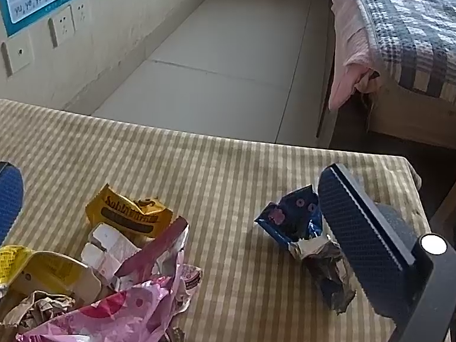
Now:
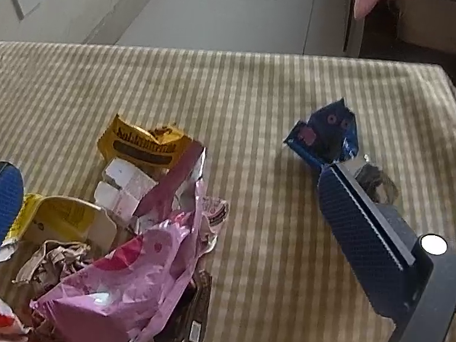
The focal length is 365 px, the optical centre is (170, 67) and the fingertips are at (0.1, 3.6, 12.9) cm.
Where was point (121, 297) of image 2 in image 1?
[103, 339]
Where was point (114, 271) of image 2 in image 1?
[97, 318]
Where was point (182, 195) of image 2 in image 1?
[164, 262]
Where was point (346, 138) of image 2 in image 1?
[312, 220]
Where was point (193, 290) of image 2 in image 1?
out of view
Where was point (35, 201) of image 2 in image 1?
[25, 254]
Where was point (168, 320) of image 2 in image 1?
out of view
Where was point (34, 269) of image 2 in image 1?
[22, 315]
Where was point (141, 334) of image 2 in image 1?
out of view
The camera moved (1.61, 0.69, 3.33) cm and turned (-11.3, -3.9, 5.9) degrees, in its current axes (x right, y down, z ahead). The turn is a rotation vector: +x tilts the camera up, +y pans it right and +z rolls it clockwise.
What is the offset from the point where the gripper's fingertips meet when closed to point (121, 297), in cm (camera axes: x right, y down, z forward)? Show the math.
Same point in image 1: (103, 339)
Lens distortion: too large to triangulate
Estimated depth: about 15.2 cm
Right of the camera: about -2.4 cm
Down from the camera: about 11.3 cm
From the fingertips = (right, down, depth) - fingertips = (-2.4, 11.3, 15.2) - (0.1, 3.6, 12.9) = (-2.5, 7.7, 2.3) cm
Between the fingers? no
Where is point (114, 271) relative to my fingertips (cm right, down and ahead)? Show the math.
Same point in image 1: (97, 318)
Lens distortion: too large to triangulate
Estimated depth: about 17.0 cm
Right of the camera: about -3.0 cm
Down from the camera: about 10.8 cm
From the fingertips = (right, down, depth) - fingertips = (-3.0, 10.8, 17.0) - (0.1, 3.6, 12.9) = (-3.1, 7.2, 4.1) cm
Between the fingers? no
